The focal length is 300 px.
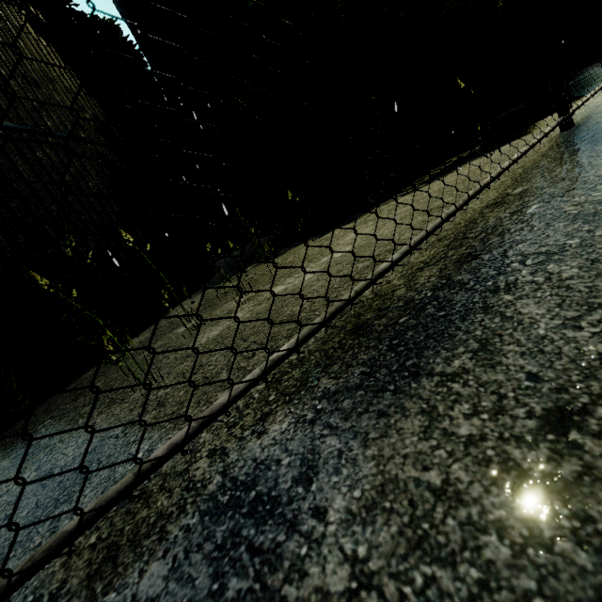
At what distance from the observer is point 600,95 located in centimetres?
319

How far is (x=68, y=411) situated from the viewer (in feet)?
7.18

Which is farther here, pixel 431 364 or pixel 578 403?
pixel 431 364

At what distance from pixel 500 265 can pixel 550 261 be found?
13 cm

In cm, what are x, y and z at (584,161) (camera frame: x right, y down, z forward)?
(148, -73, 157)

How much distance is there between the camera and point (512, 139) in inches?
135

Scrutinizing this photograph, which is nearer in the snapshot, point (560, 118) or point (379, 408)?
point (379, 408)

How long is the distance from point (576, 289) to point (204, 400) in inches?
49.9

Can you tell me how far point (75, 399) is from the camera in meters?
2.44

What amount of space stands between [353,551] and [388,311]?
0.78 m

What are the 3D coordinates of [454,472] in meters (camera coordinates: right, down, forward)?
(0.27, 0.30, 0.52)

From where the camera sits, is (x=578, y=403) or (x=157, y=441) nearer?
(x=578, y=403)

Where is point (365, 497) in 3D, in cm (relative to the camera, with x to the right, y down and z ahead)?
(12, 36, 55)

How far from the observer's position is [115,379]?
2375 millimetres

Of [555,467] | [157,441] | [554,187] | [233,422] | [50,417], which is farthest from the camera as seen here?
[50,417]

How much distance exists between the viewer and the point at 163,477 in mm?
888

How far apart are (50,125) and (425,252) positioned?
5.49 m

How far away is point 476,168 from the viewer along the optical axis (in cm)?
290

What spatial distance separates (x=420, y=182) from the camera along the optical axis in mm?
4035

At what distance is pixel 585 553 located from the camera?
377 millimetres

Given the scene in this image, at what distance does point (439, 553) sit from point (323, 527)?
0.19m

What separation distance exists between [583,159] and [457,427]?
1.86 metres

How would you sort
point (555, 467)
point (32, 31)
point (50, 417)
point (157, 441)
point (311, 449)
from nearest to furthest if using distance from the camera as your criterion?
point (555, 467), point (311, 449), point (157, 441), point (50, 417), point (32, 31)
